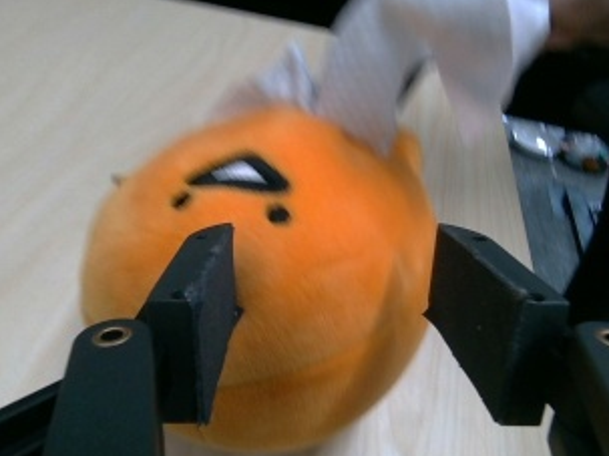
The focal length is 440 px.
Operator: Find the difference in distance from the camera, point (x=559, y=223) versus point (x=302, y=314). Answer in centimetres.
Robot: 122.3 centimetres
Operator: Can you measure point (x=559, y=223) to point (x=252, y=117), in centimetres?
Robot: 142.6 centimetres
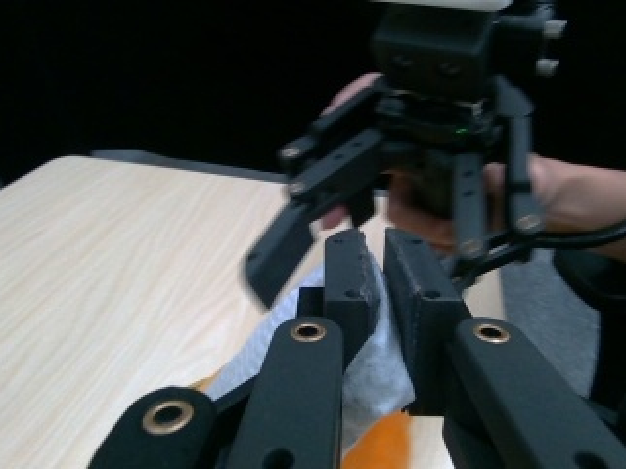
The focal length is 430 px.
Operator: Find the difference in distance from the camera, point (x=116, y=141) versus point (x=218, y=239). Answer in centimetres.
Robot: 59.9 centimetres
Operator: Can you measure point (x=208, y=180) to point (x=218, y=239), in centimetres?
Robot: 13.3 centimetres
